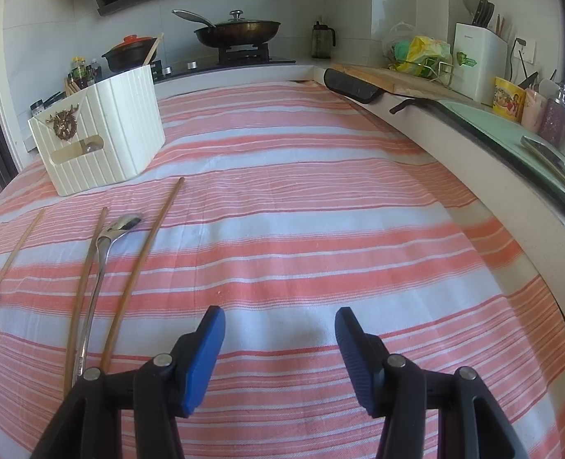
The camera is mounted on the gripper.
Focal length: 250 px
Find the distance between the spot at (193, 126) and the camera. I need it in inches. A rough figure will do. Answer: 14 inches
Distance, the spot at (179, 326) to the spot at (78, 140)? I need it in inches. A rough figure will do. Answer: 10 inches
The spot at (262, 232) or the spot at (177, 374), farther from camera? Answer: the spot at (262, 232)
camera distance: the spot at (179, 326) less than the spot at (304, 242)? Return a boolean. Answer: true
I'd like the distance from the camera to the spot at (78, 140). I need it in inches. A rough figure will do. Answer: 8 inches
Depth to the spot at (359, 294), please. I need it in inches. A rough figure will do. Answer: 5 inches
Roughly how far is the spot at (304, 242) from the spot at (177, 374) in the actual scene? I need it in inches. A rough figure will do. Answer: 5 inches
